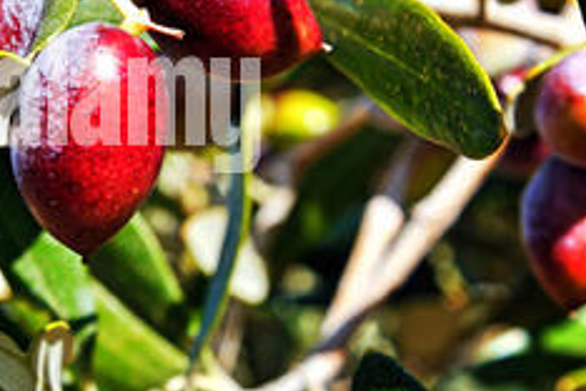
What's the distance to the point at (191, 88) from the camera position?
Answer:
About 19.0 cm.
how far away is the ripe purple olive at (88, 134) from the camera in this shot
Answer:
About 16.0 cm.
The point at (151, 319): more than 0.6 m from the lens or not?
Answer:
No.
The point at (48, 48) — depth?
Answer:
About 16.3 cm.
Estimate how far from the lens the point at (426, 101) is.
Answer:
About 18.1 cm.
